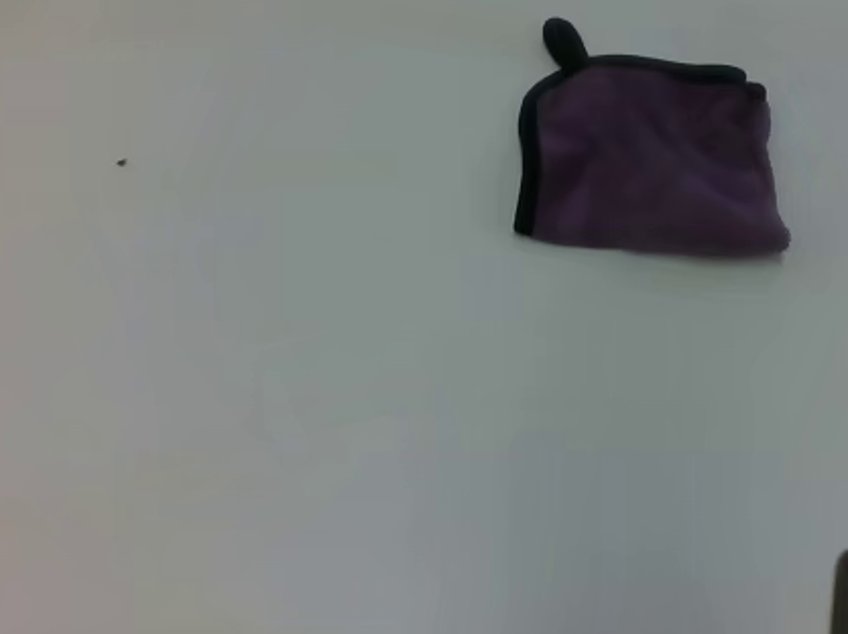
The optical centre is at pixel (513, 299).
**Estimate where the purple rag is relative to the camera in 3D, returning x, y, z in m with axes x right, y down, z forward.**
(0.061, -0.070, 0.586)

